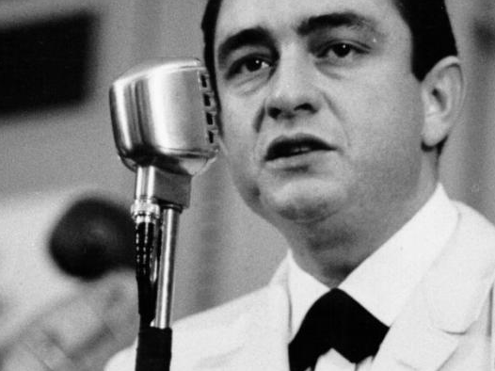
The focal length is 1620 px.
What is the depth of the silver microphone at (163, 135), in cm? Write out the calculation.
Edge pixels: (163, 62), (163, 206)
True span across the line of sight ≈ 19.5 cm
Span in pixels = 206 − 62 = 144 px
Distance = focal length × true span ÷ span in pixels = 1620 × 19.5 ÷ 144 = 219.4 cm
